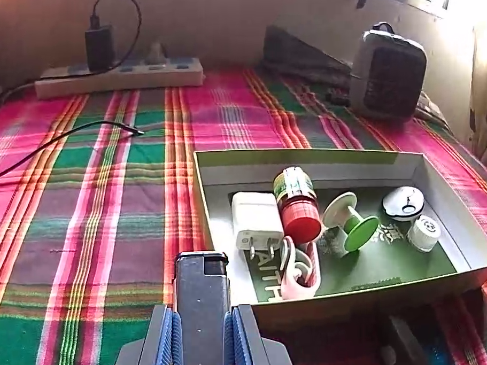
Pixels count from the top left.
Cutting the photo along a vertical line between the power strip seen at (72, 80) and the white charger, which half, left or right, would the white charger end up in?
Answer: right
Is it false that the power strip sits left of the photo's centre?
Answer: no
Would `dist(the white charger) > dist(the power strip)` evaluate to true, with dist measured from the camera?
Answer: no
If the image is covered over from the bottom upward, is the white charger hidden before the power strip?
Answer: yes
